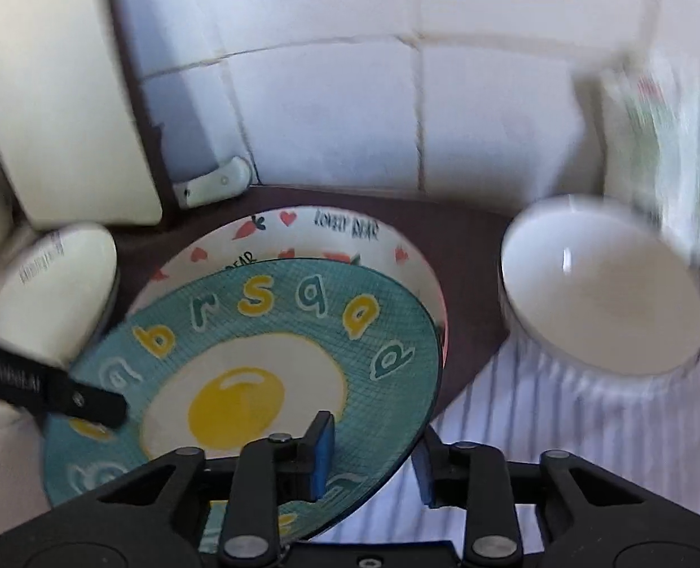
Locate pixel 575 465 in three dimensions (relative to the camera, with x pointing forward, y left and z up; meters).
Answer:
(0.075, -0.048, -0.038)

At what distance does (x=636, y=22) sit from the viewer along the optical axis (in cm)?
17.0

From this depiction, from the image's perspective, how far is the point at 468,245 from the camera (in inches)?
11.20

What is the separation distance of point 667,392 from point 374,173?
262mm

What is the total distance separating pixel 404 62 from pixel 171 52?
18.4 cm

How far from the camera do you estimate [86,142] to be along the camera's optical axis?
0.306m

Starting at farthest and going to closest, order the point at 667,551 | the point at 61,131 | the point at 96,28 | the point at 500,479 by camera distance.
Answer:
the point at 61,131 > the point at 96,28 > the point at 500,479 > the point at 667,551

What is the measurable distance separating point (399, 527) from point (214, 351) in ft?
0.435

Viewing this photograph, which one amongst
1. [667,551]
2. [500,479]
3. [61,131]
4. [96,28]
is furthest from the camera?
[61,131]

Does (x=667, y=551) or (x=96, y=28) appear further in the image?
(x=96, y=28)

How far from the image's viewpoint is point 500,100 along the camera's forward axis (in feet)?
0.822

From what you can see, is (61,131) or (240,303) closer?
(240,303)

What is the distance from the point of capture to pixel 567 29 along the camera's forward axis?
19.5cm

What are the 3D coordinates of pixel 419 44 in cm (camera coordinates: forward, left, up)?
(23.8, -4.2, 15.6)

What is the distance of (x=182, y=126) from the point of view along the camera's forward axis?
1.107ft

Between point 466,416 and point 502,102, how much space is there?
0.201 m

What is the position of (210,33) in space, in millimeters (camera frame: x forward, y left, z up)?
(263, 105, 190)

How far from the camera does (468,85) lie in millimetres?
251

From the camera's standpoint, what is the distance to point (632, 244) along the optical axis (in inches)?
8.32

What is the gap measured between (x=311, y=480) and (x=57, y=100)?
1.249ft

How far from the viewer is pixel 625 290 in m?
0.201

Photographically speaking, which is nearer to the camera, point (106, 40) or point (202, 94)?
point (106, 40)
